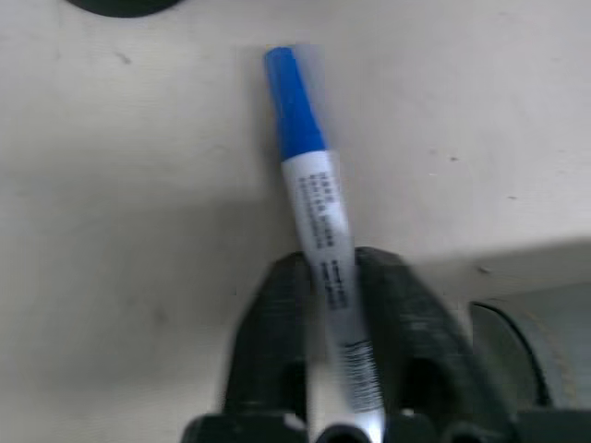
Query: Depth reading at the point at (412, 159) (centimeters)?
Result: 11.0
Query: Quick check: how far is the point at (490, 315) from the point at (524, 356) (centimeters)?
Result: 1.5
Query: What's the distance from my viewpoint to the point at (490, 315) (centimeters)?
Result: 10.1
